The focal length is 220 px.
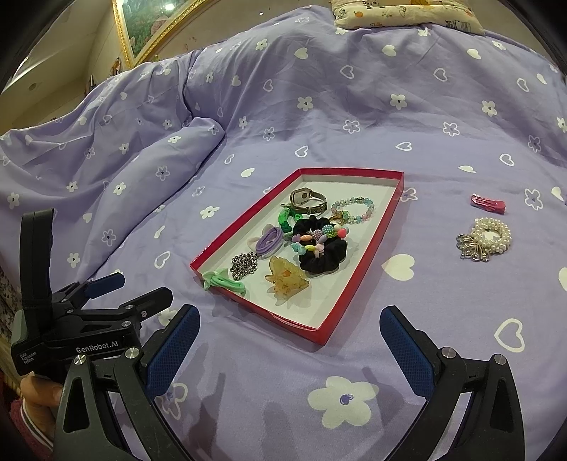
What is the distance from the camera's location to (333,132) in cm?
46.9

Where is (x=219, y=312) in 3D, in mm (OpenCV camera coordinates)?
(-80, 81, 238)

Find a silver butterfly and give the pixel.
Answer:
(487, 238)

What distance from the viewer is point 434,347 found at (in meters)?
0.068

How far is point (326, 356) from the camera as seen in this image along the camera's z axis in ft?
0.519

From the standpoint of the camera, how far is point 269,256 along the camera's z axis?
0.288 meters

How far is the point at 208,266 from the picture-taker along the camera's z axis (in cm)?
30.0

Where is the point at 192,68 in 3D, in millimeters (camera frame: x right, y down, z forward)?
(-396, -724, 619)

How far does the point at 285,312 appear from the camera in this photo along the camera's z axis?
209 mm

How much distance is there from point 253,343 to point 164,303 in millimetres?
84

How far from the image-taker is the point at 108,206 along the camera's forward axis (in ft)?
1.461

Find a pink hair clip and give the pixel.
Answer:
(488, 204)

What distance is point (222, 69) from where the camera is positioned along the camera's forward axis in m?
0.536

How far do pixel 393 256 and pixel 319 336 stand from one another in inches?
4.82

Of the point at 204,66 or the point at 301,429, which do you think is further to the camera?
the point at 204,66

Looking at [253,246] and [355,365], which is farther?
[253,246]

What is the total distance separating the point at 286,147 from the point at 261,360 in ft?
1.657

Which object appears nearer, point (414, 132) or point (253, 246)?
point (253, 246)

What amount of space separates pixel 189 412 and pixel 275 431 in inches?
2.98
